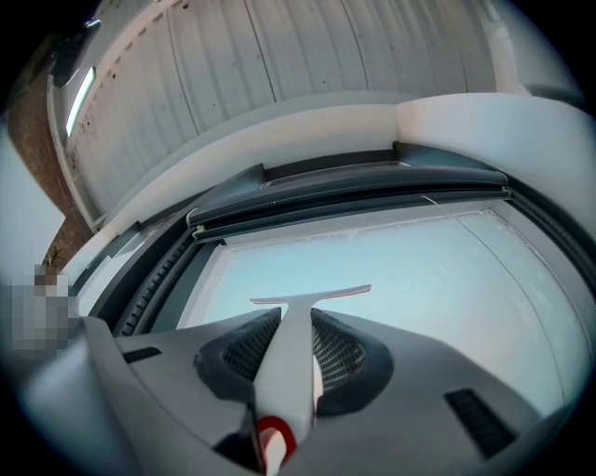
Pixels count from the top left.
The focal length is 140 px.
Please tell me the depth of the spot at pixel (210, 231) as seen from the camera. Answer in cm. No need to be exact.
24cm
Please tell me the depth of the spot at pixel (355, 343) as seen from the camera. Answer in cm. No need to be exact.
6cm
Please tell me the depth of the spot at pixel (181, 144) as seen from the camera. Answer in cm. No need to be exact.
96cm
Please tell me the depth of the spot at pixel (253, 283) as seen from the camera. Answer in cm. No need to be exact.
23cm
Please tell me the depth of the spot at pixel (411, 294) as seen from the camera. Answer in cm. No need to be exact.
15cm
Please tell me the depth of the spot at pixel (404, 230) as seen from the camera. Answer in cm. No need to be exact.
24cm
